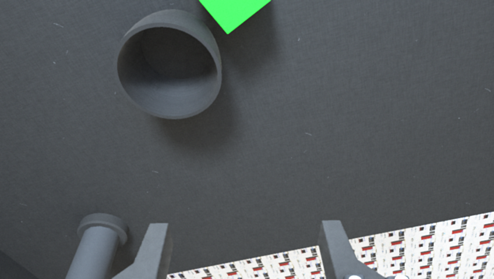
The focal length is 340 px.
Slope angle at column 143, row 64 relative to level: 75°
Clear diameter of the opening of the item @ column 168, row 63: 10.7 centimetres
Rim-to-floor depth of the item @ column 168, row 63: 7.1 centimetres
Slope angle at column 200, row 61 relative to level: 0°
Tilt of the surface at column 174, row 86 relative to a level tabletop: 77°
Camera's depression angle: 51°
